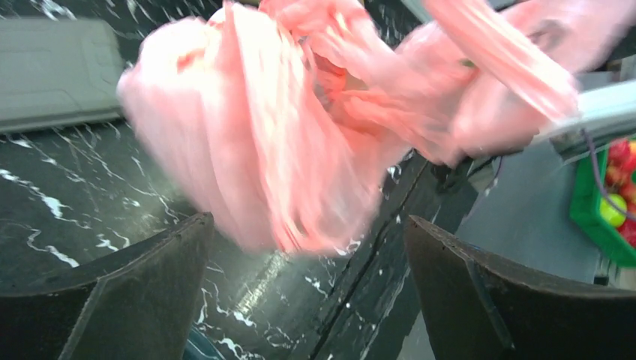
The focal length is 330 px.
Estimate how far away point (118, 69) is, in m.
0.390
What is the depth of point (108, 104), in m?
0.377
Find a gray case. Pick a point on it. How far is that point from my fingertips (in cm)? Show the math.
Where the fingertips would meet: pixel (306, 221), depth ≈ 14.9 cm
Gray case: pixel (60, 58), depth ≈ 36.4 cm
Forward = object depth − fingertip depth = 36.4 − 14.9 = 21.5 cm
Right of the fingertips ≈ -28.4 cm
Down from the fingertips ≈ -16.0 cm
Total distance = √(forward² + right² + down²) = √(21.5² + (-28.4)² + (-16.0)²) = 39.0 cm
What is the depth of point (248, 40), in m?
0.148
